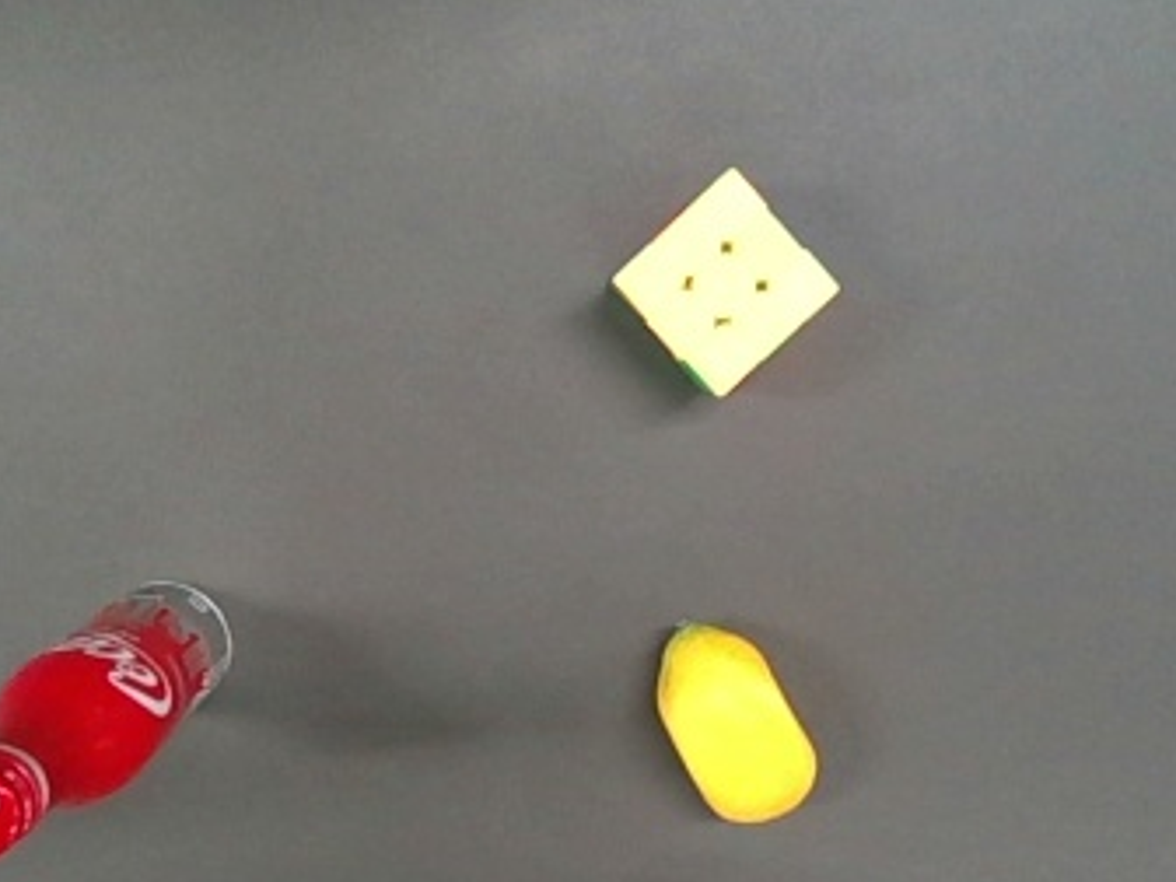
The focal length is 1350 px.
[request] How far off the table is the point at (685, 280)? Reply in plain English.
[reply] Measured up from the table, the point at (685, 280) is at 5.3 centimetres.
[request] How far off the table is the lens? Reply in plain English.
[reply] The camera is 53.3 centimetres above the table.
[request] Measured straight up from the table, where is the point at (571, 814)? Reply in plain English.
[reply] Measured up from the table, the point at (571, 814) is at 0.0 centimetres.
